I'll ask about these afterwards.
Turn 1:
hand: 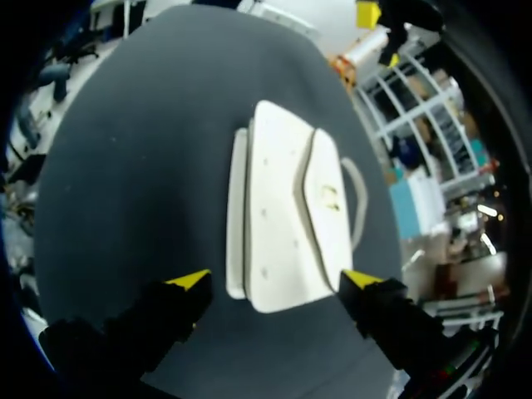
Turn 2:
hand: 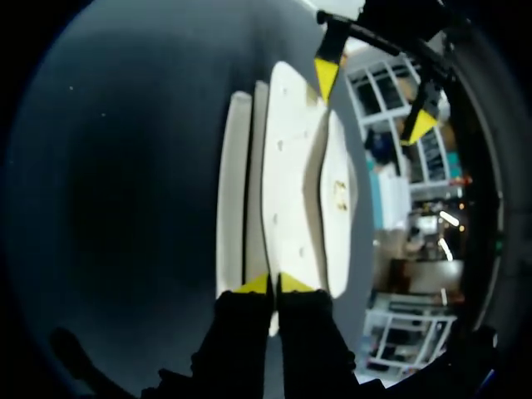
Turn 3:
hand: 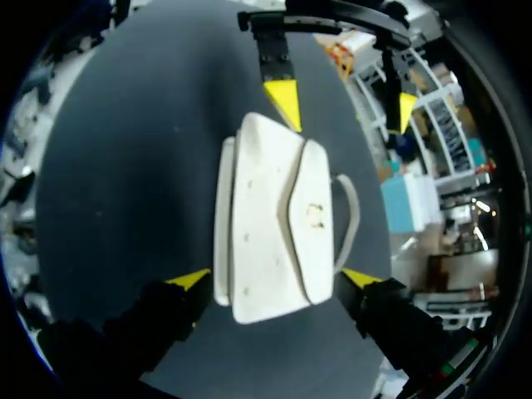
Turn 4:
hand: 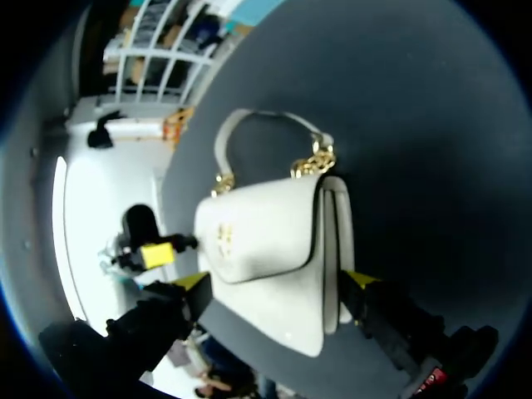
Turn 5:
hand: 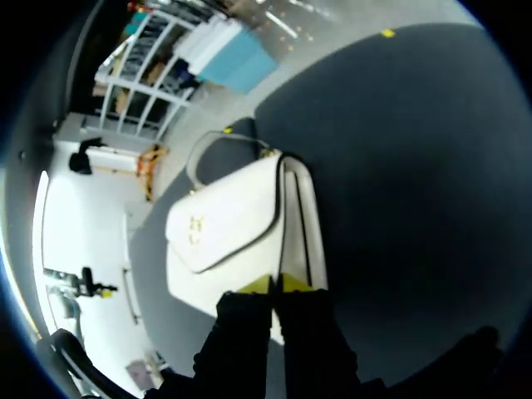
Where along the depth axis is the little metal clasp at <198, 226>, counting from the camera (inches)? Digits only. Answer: 6.9
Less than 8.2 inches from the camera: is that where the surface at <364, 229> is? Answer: Yes.
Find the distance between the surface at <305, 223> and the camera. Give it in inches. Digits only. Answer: 5.2
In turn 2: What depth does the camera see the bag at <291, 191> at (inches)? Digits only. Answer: 4.7
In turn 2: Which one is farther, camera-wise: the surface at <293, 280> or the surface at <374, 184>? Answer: surface at <374, 184>
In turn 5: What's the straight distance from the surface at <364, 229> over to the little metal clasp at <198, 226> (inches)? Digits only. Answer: 6.3
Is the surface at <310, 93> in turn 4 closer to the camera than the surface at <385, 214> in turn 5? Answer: No.
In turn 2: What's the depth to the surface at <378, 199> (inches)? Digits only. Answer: 58.0
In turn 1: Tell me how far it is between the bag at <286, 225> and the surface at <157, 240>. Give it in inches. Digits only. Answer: 4.9
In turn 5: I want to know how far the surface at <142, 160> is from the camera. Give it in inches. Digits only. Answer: 102.6
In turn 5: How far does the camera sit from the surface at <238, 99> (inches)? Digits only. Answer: 60.8
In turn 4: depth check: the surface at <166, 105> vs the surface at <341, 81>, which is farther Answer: surface at <166, 105>
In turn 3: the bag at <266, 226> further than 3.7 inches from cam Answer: Yes.
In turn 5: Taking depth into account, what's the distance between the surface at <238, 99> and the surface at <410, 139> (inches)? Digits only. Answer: 72.2
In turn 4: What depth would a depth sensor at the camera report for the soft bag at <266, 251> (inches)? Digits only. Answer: 4.8
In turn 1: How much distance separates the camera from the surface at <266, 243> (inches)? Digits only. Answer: 5.2
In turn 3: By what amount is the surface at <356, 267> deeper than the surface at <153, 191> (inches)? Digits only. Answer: 5.8
